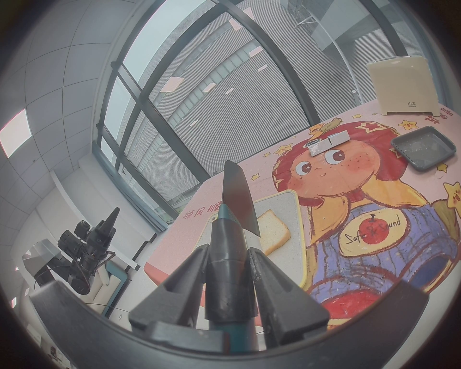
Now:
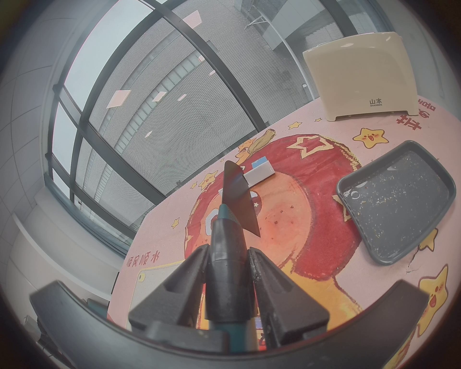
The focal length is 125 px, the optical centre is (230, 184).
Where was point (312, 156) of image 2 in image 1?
[373, 132]
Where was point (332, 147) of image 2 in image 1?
[385, 128]
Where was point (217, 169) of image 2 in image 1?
[291, 142]
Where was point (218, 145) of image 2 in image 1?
[271, 135]
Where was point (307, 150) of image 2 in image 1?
[370, 129]
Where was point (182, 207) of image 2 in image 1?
[258, 167]
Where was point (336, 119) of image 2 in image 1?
[387, 114]
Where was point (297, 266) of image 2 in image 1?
[378, 177]
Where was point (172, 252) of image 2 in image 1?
[259, 193]
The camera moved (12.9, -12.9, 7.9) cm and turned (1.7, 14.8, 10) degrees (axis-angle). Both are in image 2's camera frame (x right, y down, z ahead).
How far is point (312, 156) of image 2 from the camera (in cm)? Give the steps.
Same point in image 1: (373, 132)
Lens distortion: too large to triangulate
Depth by eye ≈ 19.0 cm
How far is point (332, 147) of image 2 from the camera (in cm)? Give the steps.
Same point in image 1: (385, 128)
Lens distortion: too large to triangulate
Depth by eye ≈ 17.1 cm
